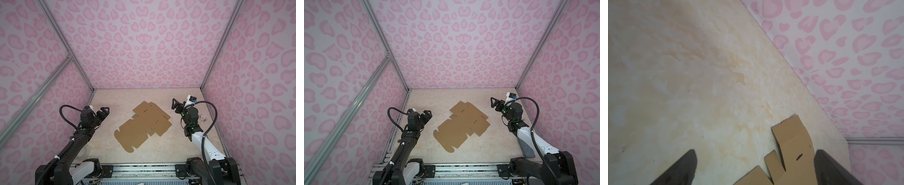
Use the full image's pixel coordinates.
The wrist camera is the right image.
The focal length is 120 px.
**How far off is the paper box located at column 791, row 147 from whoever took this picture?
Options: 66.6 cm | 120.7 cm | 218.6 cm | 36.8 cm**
36.8 cm

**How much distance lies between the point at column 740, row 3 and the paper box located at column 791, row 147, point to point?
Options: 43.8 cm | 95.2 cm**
43.8 cm

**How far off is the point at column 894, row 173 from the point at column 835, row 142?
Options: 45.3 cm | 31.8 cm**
31.8 cm

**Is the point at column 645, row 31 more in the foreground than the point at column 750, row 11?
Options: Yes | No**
Yes

